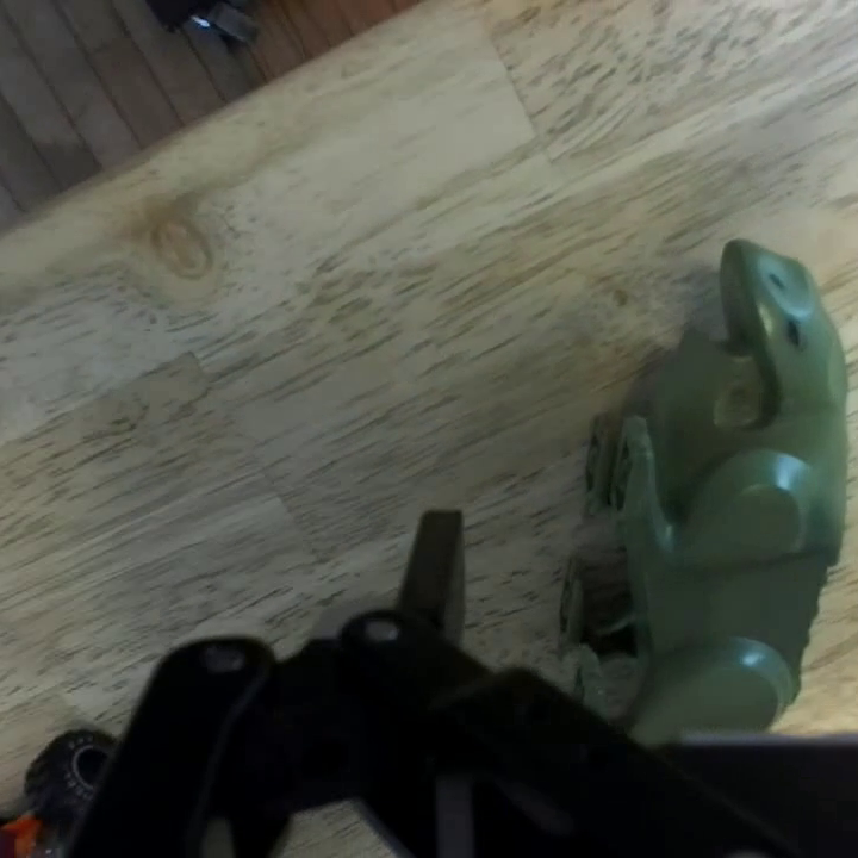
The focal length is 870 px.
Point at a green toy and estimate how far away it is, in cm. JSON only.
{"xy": [719, 462], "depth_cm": 19.0}
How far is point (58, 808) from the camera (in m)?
0.22
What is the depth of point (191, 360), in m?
0.22
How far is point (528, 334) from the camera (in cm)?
21.9
